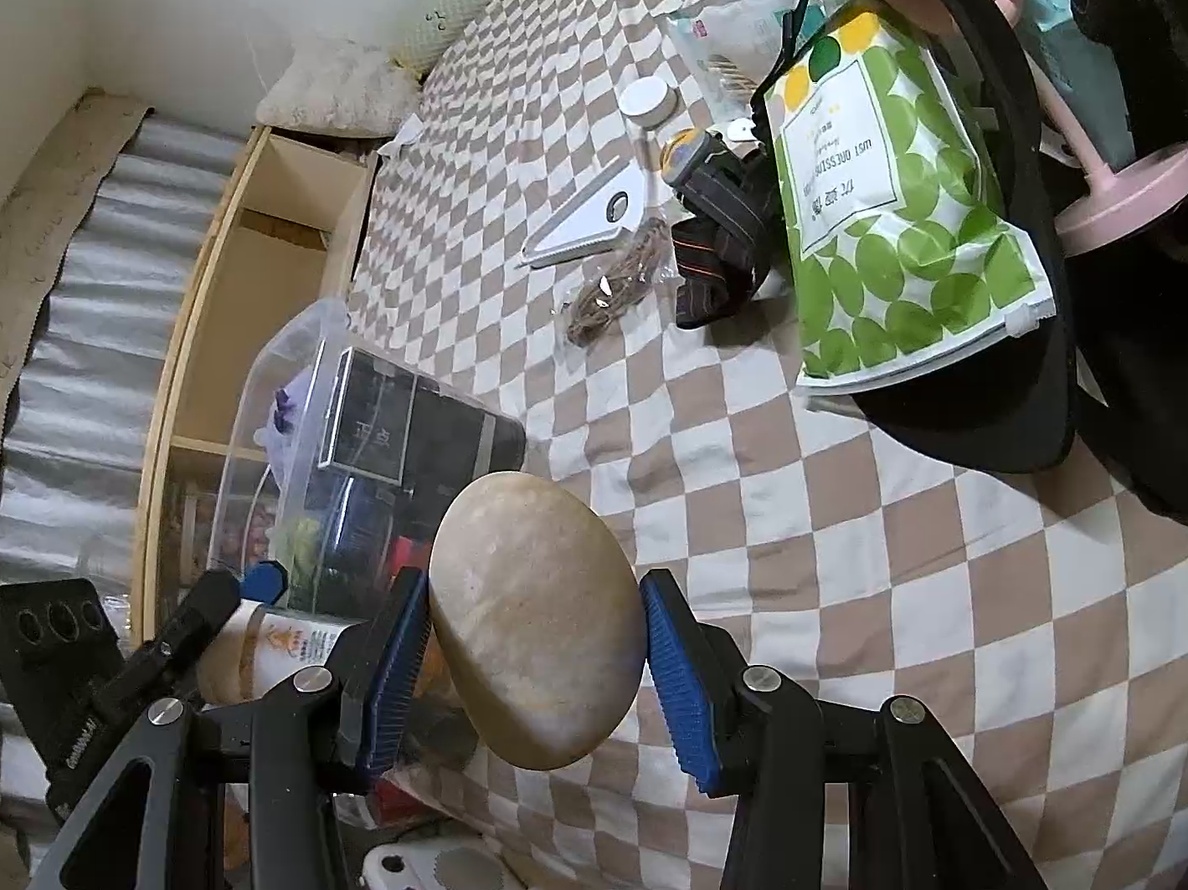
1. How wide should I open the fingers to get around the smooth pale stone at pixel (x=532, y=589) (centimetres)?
4.5
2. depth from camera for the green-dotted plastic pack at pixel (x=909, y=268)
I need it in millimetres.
133
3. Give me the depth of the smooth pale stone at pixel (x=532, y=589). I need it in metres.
0.103
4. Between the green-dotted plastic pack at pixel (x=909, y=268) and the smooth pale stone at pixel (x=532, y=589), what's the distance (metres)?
0.158
